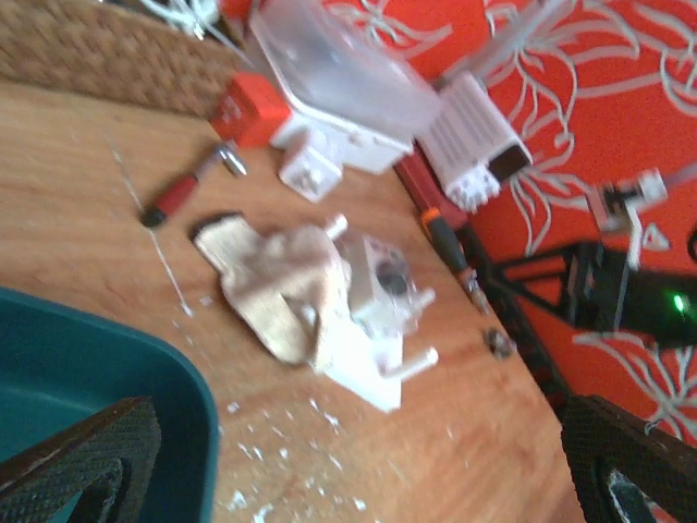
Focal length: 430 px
In gripper-forward terms, how far away is the wicker basket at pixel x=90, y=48 from the tips, in inches? 11.2 in
In gripper-forward terms, how far away is the teal bin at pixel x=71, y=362 from the tips, in inches? 3.8 in
Side offset from my fingertips to the wicker basket, in inches? 8.0 in to the left
How far to the left or right of where the gripper is pointing is the teal bin, in inches? 5.7 in to the left
